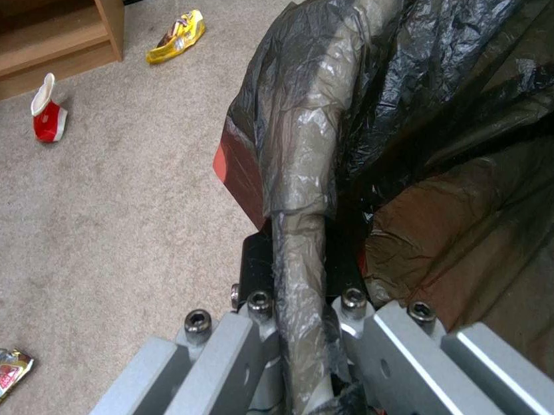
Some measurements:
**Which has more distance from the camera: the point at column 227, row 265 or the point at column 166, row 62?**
point at column 166, row 62

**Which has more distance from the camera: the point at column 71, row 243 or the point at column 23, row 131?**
point at column 23, row 131

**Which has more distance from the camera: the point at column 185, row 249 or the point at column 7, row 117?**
point at column 7, row 117

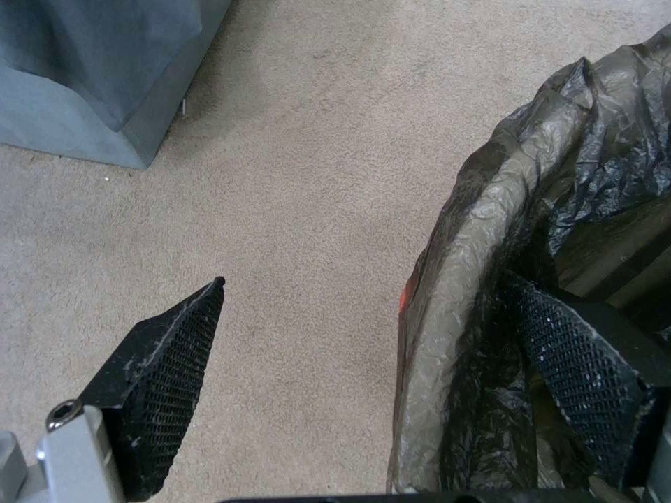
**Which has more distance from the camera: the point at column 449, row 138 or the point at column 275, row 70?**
point at column 275, row 70

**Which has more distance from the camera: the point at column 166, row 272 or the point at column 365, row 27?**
point at column 365, row 27

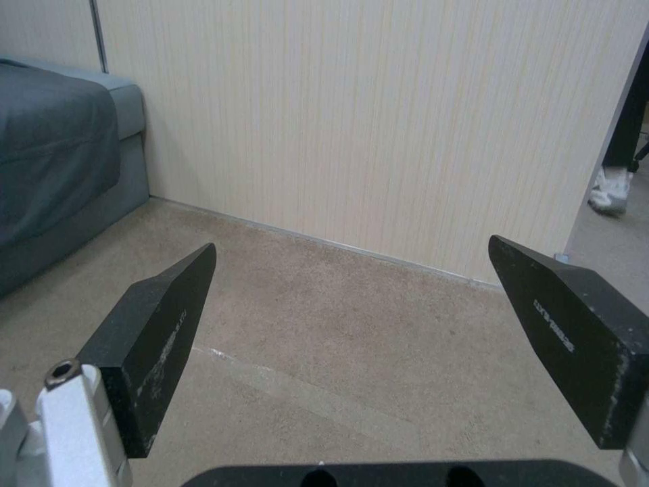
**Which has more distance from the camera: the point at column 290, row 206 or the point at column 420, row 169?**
point at column 290, row 206

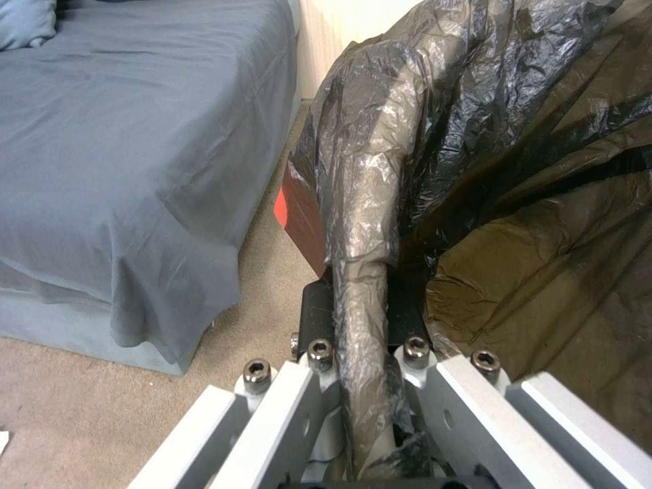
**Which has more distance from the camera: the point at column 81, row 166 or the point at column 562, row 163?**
point at column 81, row 166

